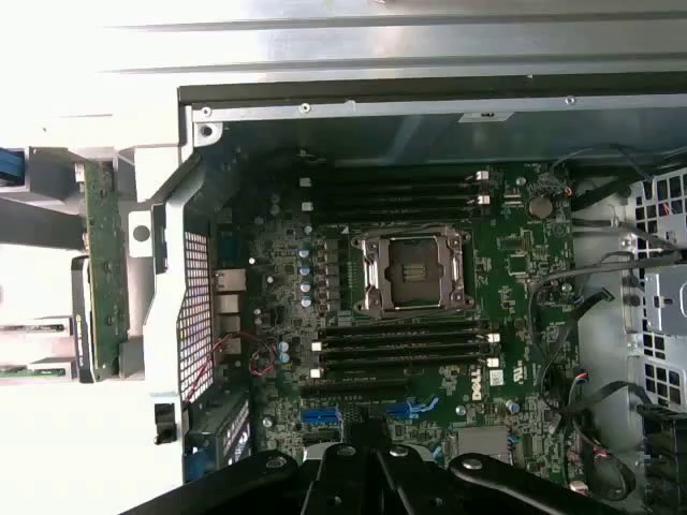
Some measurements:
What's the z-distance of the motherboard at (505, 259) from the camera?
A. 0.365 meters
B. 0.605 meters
A. 0.365 meters
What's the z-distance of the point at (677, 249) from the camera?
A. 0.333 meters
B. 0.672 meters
A. 0.333 meters
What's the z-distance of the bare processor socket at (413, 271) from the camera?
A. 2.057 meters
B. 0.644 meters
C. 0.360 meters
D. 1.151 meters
C. 0.360 meters
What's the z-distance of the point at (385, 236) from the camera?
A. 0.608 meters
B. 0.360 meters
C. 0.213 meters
B. 0.360 meters
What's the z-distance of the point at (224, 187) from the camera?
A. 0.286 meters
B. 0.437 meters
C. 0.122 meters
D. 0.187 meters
A. 0.286 meters
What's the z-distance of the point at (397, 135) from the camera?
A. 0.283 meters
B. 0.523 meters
A. 0.283 meters
